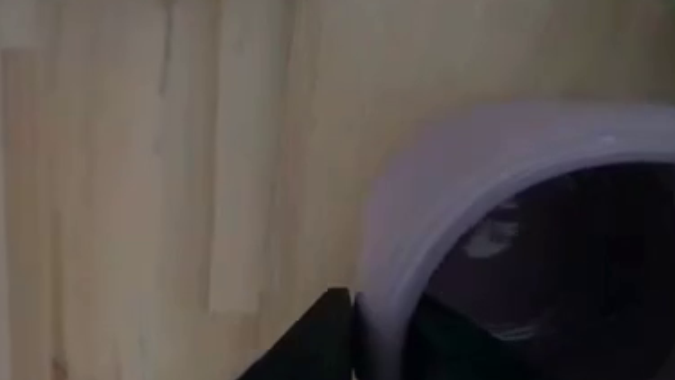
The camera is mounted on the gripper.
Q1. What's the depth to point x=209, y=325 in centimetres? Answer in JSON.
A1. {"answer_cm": 24.4}

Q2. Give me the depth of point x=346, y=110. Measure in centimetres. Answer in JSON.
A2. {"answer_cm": 19.3}

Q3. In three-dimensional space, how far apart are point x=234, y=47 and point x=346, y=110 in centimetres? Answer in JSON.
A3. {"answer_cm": 6.1}

